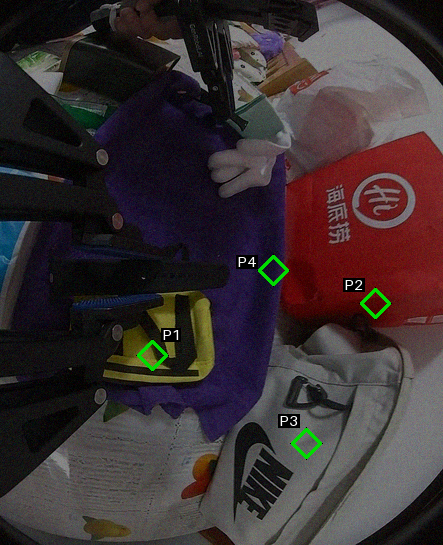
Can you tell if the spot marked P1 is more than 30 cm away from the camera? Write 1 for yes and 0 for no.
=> 0
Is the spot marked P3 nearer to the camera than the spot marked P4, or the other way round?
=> The spot marked P3
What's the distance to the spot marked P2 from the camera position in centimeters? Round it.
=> 16 cm
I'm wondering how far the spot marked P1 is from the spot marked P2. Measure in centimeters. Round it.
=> 21 cm
